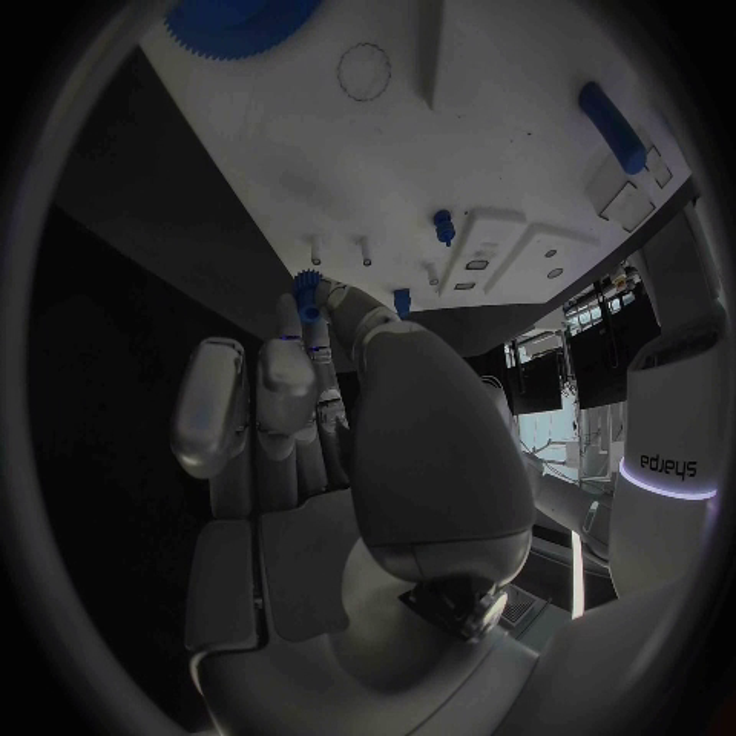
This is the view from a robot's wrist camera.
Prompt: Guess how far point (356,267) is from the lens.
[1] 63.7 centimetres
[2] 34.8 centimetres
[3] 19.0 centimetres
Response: [3]

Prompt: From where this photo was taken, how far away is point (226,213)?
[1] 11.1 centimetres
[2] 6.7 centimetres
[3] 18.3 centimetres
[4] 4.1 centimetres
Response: [1]

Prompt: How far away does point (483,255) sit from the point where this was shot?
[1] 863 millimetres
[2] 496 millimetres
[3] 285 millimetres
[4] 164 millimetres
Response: [4]

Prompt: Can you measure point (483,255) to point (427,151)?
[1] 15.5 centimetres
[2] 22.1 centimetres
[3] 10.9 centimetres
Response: [3]

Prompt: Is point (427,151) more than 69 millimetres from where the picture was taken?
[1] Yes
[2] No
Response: [1]

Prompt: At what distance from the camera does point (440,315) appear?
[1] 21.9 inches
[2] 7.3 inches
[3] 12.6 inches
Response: [3]

